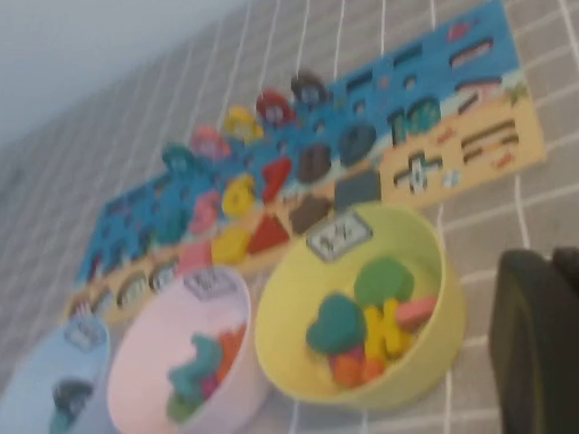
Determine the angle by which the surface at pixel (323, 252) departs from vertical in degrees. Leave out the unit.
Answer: 15
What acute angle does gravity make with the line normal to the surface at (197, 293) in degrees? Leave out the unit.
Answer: 77
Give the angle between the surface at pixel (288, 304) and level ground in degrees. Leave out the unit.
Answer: 76
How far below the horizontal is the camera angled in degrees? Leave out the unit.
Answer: 35
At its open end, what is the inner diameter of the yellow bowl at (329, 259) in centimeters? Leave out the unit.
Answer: 11.5
